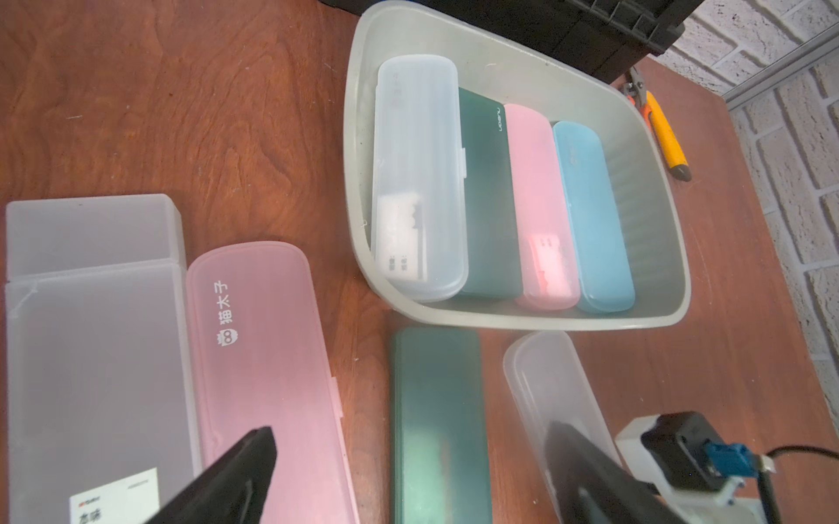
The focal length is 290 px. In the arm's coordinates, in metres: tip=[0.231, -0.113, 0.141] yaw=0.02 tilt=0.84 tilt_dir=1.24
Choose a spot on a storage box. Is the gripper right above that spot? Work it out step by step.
Storage box: pixel (502, 71)
Going straight down, the gripper lands at: (346, 399)
Offset right in the image ≈ 0.135 m
Offset up in the image ≈ 0.299 m
Image right, in the arm's axes = (cos(yaw), sin(yaw)) = (cos(0.02), sin(0.02)) = (1.000, 0.020)
Image up, in the arm's axes = (-sin(yaw), cos(yaw)) = (-0.020, 1.000)
Move = offset right * image right + offset up * image up = 0.135 * (1.000, 0.020) + 0.299 * (-0.020, 1.000) = (0.129, 0.302) m
Target = tip + move = (0.231, -0.113) + (0.129, 0.302) = (0.360, 0.189) m
Distance to move = sqrt(0.129^2 + 0.302^2) = 0.328 m
Lined up (within 0.02 m)? 0.328 >= 0.02, so no
